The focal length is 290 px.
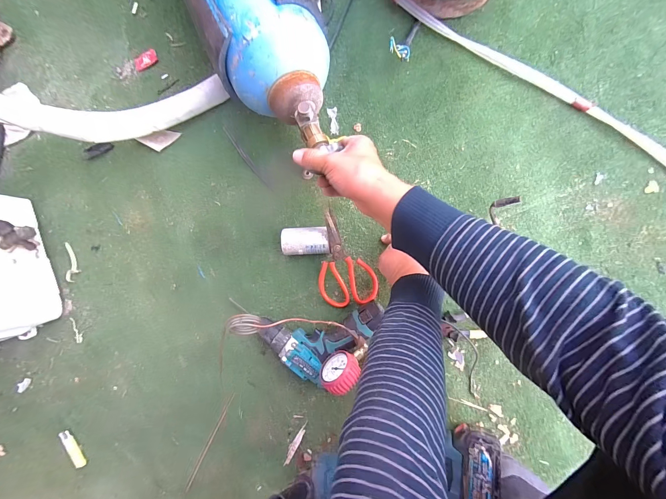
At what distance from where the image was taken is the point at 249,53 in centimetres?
38.1

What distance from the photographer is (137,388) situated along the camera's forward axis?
0.576 m

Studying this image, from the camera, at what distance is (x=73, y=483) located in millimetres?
628

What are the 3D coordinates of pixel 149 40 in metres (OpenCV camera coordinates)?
(-0.409, -0.464, 0.634)

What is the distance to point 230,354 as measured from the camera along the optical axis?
56.2cm

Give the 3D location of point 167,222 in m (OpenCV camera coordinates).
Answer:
(-0.339, -0.055, 0.584)

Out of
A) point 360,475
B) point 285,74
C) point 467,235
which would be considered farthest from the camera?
point 285,74

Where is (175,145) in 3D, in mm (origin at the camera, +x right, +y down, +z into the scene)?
(-330, -219, 598)

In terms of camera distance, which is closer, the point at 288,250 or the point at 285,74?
the point at 285,74

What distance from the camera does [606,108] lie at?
519mm

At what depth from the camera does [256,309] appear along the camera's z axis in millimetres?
569

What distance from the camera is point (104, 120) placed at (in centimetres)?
52.7

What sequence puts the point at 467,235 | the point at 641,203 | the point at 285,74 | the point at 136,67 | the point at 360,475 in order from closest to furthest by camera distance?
the point at 360,475 → the point at 467,235 → the point at 285,74 → the point at 641,203 → the point at 136,67

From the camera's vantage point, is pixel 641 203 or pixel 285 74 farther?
pixel 641 203

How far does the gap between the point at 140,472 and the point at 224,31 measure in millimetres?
823

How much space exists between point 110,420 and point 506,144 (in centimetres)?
94.5

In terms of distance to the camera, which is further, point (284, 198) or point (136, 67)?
point (136, 67)

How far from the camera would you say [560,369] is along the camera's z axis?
0.681 ft

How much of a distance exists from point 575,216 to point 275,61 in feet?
1.877

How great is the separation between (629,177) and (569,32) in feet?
0.938

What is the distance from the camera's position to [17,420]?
0.635m

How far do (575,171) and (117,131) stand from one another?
2.811ft

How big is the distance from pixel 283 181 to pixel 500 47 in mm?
474
